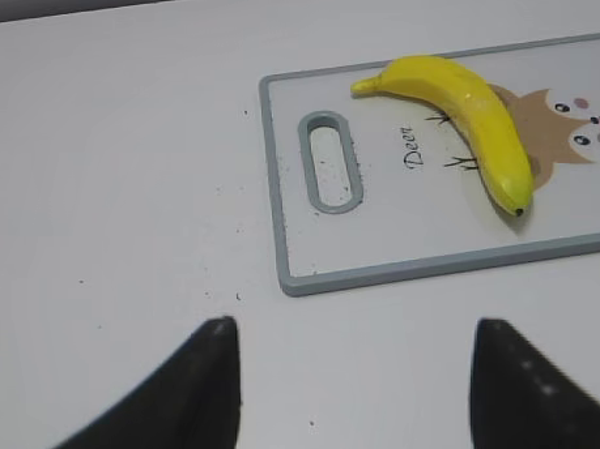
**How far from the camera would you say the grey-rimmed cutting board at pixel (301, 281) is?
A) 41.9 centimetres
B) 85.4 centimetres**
A) 41.9 centimetres

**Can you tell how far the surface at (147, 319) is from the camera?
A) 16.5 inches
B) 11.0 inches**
A) 16.5 inches

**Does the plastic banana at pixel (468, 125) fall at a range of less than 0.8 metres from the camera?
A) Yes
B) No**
A) Yes

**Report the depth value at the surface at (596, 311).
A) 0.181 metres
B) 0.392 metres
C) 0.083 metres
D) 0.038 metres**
B) 0.392 metres

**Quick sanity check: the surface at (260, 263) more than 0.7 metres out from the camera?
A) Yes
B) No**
B) No

